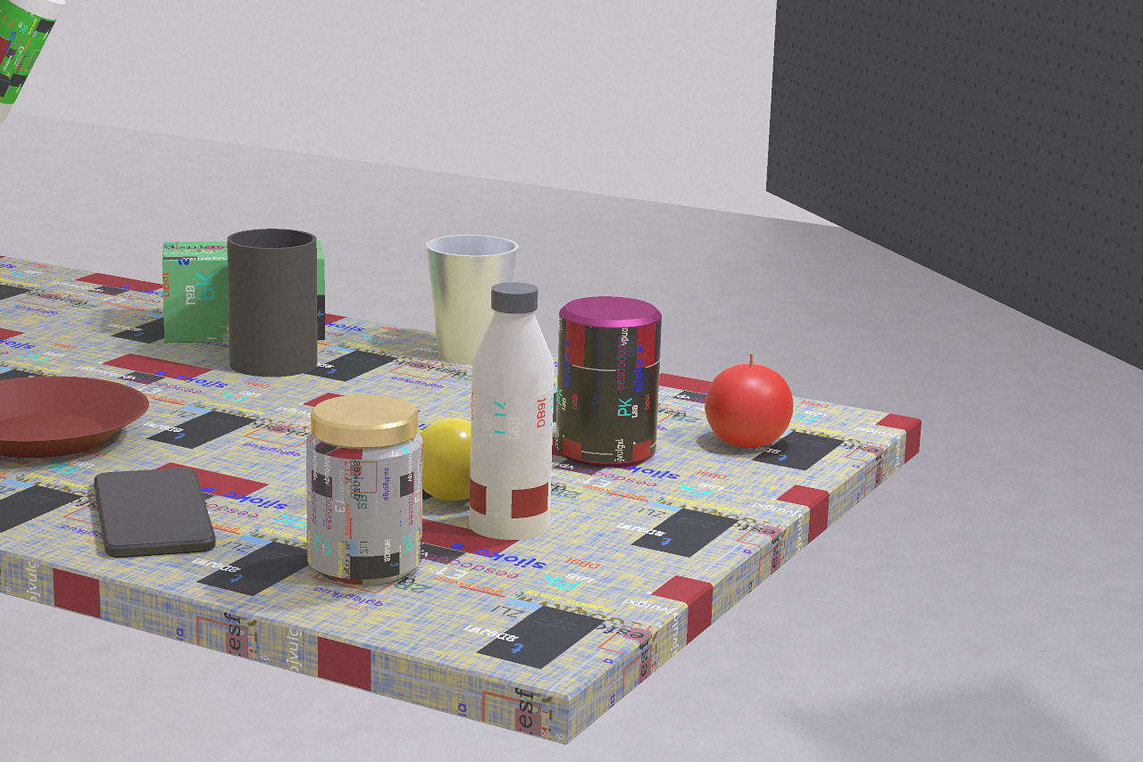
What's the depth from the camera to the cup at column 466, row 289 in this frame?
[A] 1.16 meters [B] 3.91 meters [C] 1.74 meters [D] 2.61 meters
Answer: C
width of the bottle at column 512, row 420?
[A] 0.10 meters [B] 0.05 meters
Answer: B
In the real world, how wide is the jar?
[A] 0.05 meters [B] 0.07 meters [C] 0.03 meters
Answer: B
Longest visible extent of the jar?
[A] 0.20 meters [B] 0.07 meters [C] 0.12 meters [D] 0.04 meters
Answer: C
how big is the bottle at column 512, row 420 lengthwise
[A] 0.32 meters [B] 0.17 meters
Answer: B
